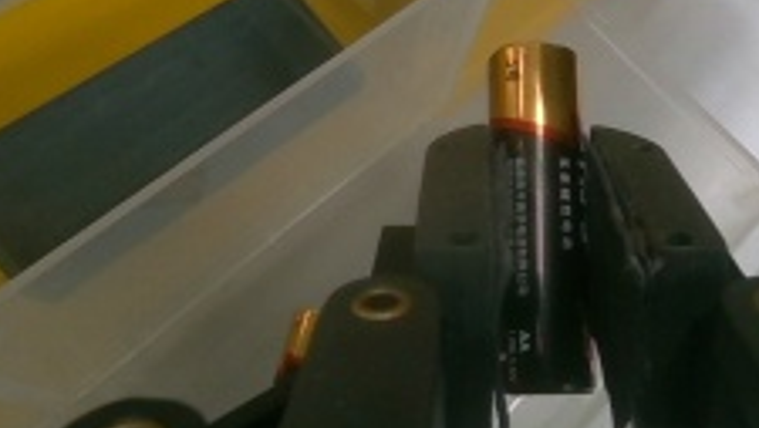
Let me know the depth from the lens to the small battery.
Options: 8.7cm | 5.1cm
8.7cm
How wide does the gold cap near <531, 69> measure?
1.1cm
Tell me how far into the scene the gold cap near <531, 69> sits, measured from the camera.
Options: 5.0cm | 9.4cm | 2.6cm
9.4cm
